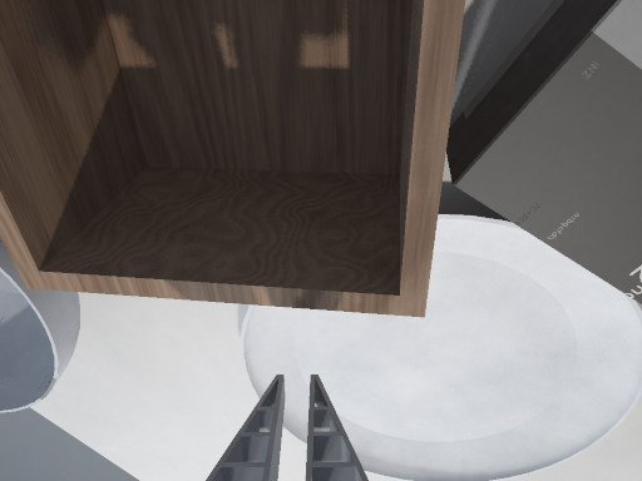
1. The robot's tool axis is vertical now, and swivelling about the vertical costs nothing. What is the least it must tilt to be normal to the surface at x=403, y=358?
~0°.
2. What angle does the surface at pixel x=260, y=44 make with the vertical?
~90°.
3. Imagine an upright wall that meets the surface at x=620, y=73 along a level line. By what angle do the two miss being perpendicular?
~0°.
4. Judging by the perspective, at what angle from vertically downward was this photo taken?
~36°.
